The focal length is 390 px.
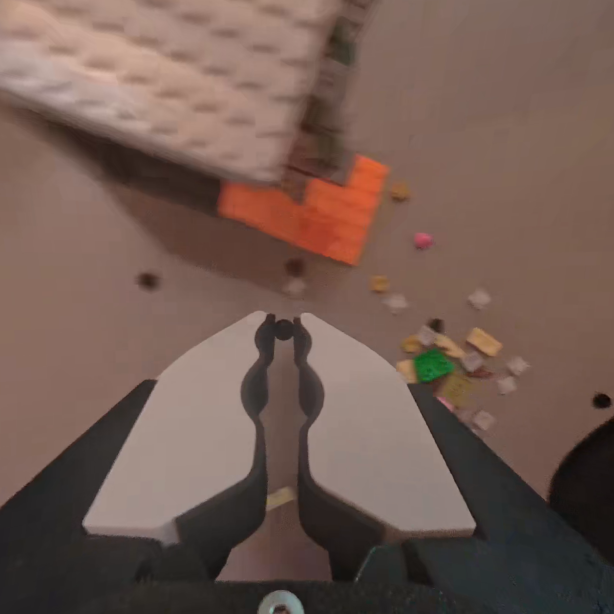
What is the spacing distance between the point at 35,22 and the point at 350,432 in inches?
4.25

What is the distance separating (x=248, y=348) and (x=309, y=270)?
3.79 inches

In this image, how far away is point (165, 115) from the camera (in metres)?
0.091

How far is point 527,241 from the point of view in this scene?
0.695 ft

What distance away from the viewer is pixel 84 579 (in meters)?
0.050

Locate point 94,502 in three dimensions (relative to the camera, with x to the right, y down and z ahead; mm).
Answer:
(-36, 33, 61)

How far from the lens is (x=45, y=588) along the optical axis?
49 millimetres

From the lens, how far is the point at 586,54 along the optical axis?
21.2cm

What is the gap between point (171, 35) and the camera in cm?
9.1

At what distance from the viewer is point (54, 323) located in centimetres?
17.7

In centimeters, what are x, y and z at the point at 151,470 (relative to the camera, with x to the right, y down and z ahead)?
(-2.9, 3.1, 6.7)

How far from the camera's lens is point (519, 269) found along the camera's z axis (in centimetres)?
21.2

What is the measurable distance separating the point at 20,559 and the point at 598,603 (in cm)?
8.3

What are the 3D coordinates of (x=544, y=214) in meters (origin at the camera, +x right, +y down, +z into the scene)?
(0.119, -0.044, 0.213)

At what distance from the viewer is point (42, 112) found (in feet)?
0.314
